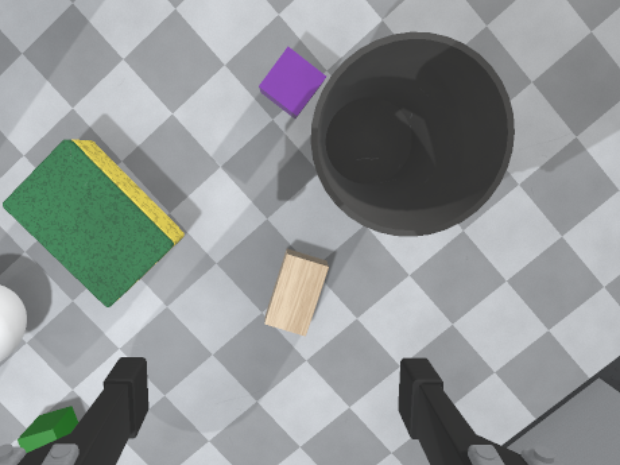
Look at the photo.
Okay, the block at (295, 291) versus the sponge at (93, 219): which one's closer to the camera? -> Between the block at (295, 291) and the sponge at (93, 219), the one that comes first in depth is the sponge.
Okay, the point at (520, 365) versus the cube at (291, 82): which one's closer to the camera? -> Between the point at (520, 365) and the cube at (291, 82), the one that comes first in depth is the cube at (291, 82).
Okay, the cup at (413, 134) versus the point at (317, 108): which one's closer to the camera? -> Between the cup at (413, 134) and the point at (317, 108), the one that comes first in depth is the point at (317, 108).
